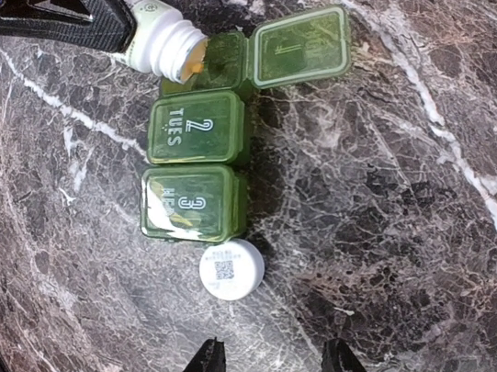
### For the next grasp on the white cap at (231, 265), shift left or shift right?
Left.

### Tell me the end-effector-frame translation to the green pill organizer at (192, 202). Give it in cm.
Left: 3.0 cm, up: 3.5 cm and forward: 3.9 cm.

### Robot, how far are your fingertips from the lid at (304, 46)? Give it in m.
About 0.108 m.

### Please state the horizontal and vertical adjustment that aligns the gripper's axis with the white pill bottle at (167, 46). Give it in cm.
Left: 3.9 cm and up: 9.2 cm.

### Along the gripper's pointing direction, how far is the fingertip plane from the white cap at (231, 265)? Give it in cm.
About 3.8 cm.

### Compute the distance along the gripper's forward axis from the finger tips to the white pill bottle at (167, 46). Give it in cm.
About 5.3 cm.

